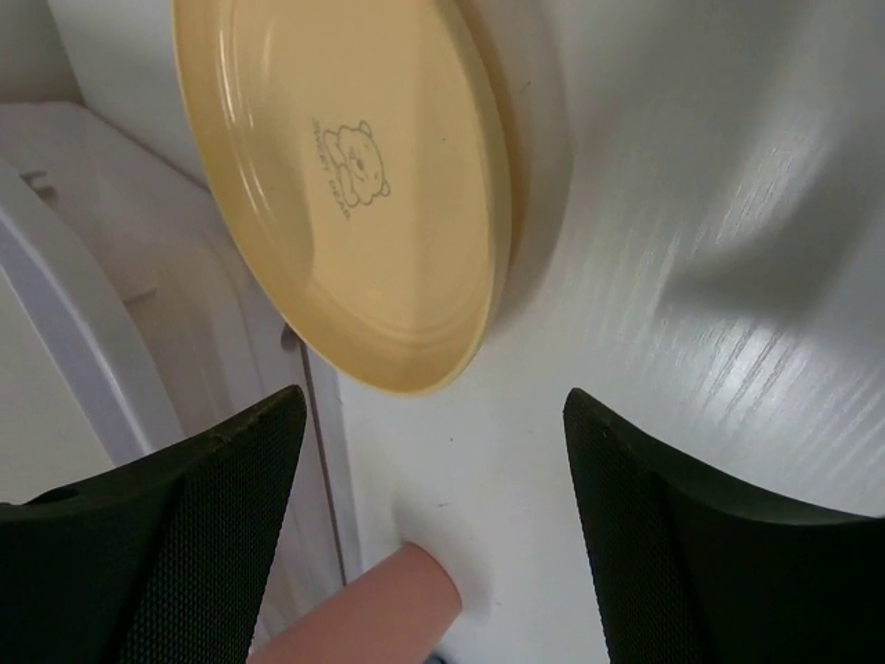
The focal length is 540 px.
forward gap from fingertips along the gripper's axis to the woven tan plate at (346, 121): 12.6 cm.
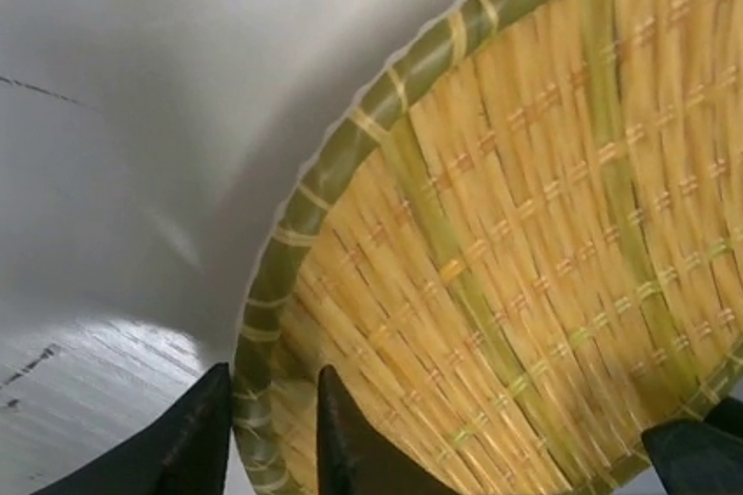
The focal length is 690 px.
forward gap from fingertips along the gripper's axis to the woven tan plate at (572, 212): 3.7 cm.
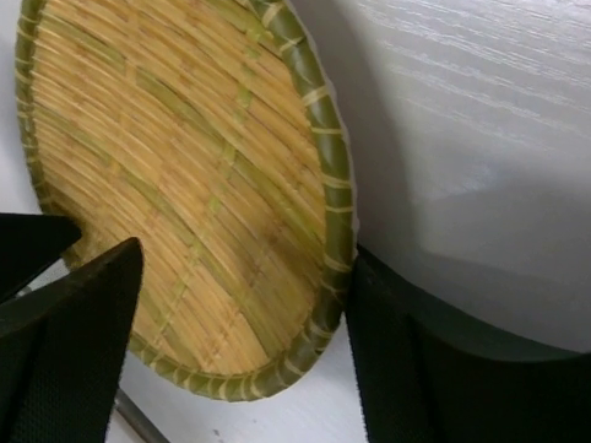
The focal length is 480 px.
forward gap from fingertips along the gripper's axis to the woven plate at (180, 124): 4.2 cm.
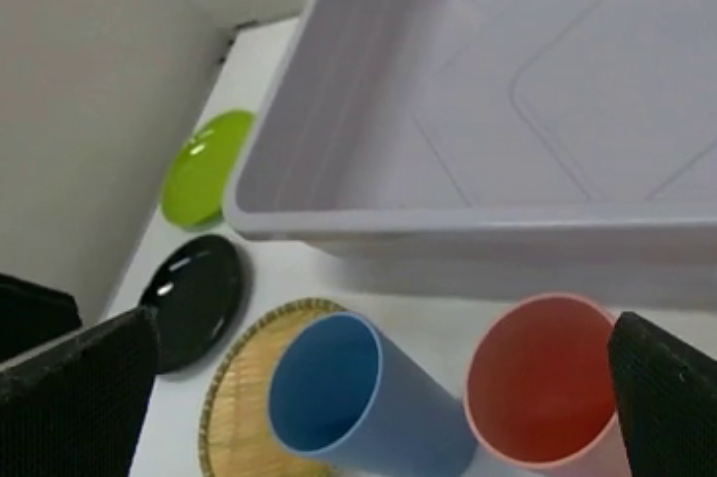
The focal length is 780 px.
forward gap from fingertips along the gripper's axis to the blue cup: 12.0 cm.
